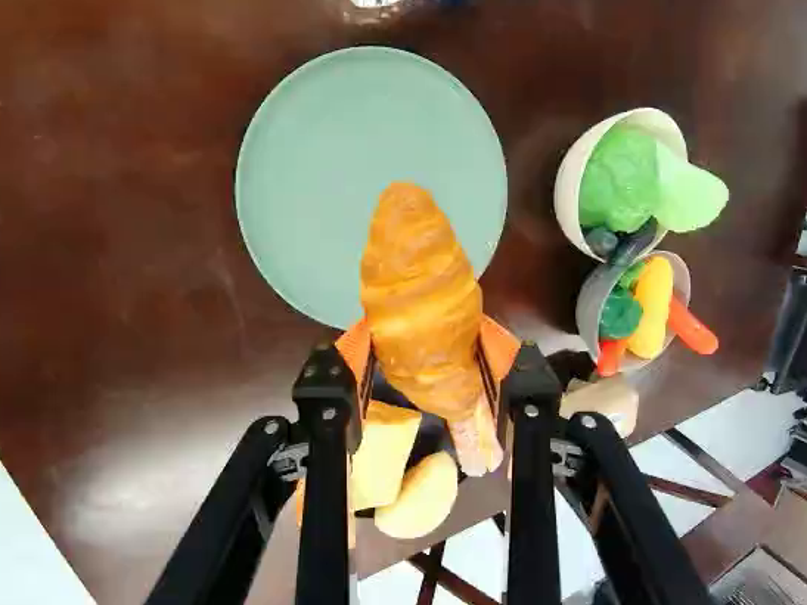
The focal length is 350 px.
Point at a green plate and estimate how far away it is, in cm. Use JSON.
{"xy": [363, 118], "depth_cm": 30.7}
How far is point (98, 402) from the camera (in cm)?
29.2
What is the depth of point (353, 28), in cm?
28.8
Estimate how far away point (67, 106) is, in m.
0.23
